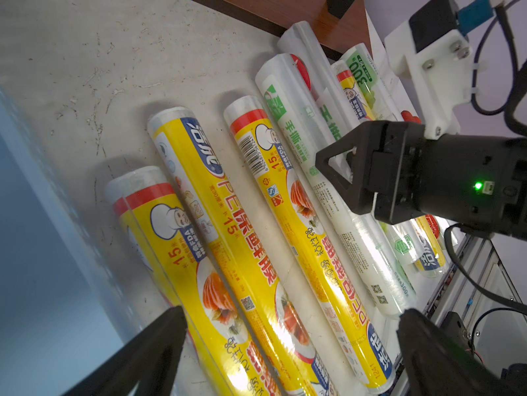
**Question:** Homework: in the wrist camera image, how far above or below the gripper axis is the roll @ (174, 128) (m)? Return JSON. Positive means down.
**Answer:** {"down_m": -0.053}

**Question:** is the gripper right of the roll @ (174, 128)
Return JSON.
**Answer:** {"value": true}

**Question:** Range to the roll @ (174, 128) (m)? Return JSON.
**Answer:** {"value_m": 0.176}

